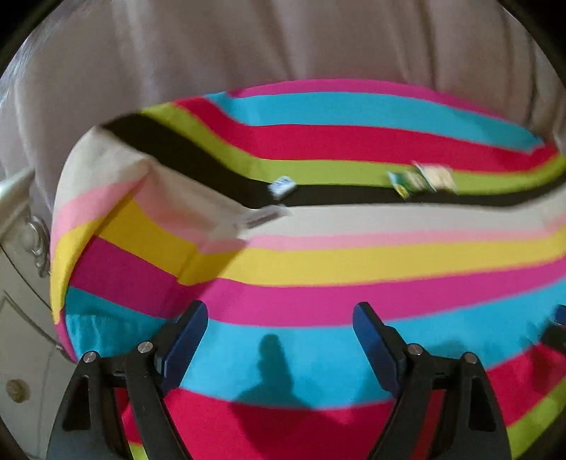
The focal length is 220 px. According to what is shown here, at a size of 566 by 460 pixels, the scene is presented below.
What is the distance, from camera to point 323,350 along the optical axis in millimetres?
145

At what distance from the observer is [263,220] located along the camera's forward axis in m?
0.275

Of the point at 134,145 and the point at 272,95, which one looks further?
the point at 272,95

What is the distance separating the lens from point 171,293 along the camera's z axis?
17.2cm

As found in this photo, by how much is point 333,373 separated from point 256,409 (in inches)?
2.33

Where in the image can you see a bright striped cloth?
(318, 262)

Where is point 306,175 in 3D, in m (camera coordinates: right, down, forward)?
(0.040, -0.102, 0.314)

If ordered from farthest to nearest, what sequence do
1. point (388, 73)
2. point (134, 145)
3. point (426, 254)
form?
point (388, 73), point (426, 254), point (134, 145)

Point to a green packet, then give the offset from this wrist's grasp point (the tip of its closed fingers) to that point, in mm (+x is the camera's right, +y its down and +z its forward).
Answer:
(406, 181), offset (195, -130, 155)

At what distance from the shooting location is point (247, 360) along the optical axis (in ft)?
0.476

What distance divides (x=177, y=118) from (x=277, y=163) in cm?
16.8

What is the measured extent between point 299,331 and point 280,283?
0.051m

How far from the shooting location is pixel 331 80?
29.4cm

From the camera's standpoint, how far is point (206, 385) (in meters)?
0.130

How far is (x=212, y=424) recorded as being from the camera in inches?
4.22

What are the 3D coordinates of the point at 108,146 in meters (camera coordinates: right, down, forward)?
(-0.134, -0.076, 0.119)

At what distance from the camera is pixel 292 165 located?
1.048 ft

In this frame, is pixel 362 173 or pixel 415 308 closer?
pixel 415 308

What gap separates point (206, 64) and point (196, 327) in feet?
1.276

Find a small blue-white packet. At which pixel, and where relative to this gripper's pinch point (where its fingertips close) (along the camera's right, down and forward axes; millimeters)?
(282,185), offset (3, -117, 173)
